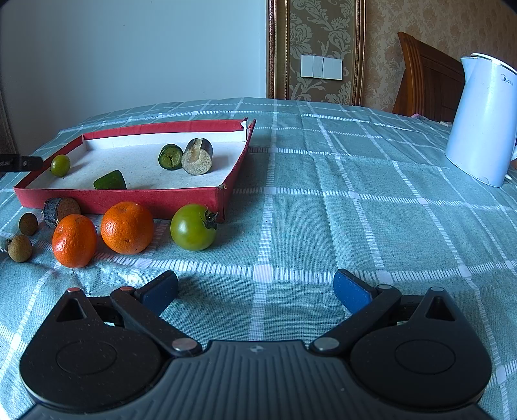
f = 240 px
(1) Does the red-walled box located at (131, 149) lie farther from the camera than the green tomato located at (193, 225), or closer to it?
Solution: farther
(2) Does the width of the green tomato located at (193, 225) fall short of 0.018m? Return a boolean.
Solution: false
(3) To get to the red-walled box located at (131, 149), does the green tomato located at (193, 225) need to travel up or down in the frame?
Solution: up
(4) Would moving the red-walled box located at (131, 149) left or right bring it to the horizontal centre of the image?
Solution: right
